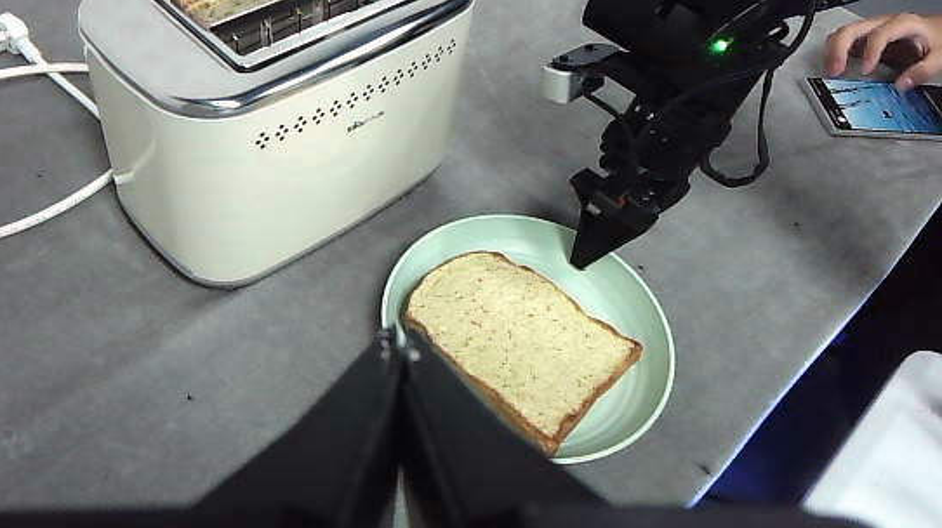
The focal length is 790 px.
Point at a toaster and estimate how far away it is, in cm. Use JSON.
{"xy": [265, 129], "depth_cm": 45.4}
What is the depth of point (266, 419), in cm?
49.9
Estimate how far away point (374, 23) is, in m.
0.486
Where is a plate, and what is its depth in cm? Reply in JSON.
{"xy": [607, 289], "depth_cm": 57.2}
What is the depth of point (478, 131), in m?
0.704
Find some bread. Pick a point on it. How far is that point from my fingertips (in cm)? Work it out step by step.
Where the fingertips would meet: pixel (398, 354), depth ≈ 13.3 cm
Bread: pixel (518, 337), depth ≈ 52.8 cm
Ahead = object depth - fingertip depth = 52.8 - 13.3 = 39.5 cm
Right of the fingertips ≈ 8.0 cm
Down from the fingertips ≈ 6.9 cm
Total distance = √(ahead² + right² + down²) = √(39.5² + 8.0² + 6.9²) = 40.9 cm
